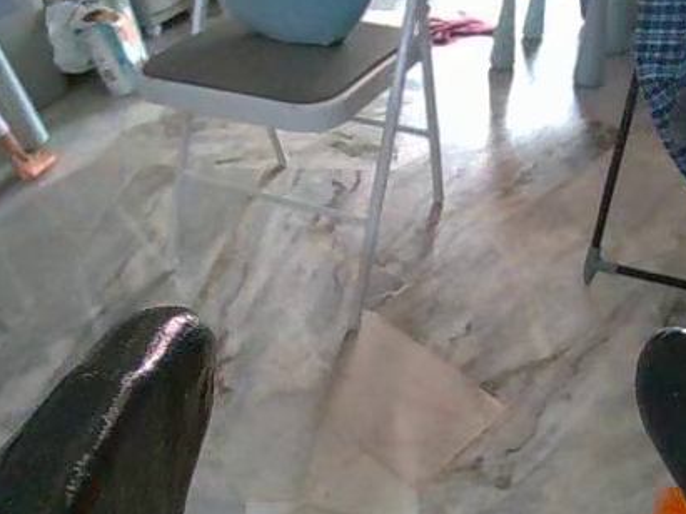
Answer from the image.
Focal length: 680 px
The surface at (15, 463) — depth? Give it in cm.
6.5
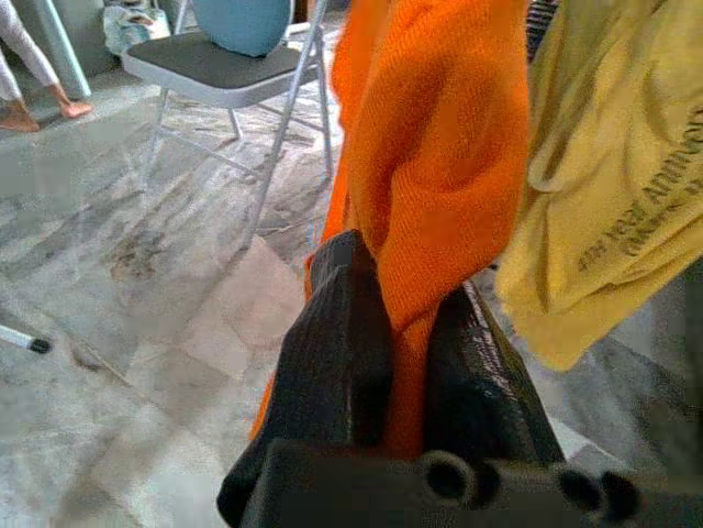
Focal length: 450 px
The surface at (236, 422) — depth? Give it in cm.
86.4
